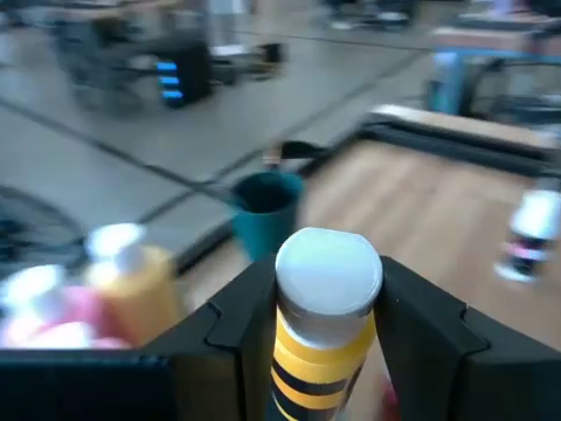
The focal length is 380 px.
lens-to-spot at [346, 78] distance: 3.96 metres
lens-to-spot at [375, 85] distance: 3.70 metres
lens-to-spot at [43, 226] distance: 1.37 metres
